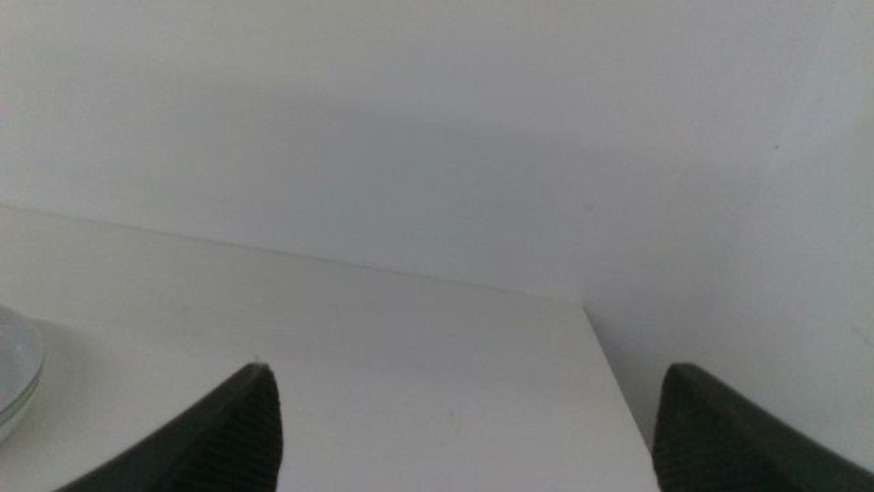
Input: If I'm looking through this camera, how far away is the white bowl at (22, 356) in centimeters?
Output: ~42.2 centimeters
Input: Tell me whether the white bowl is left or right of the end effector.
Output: left
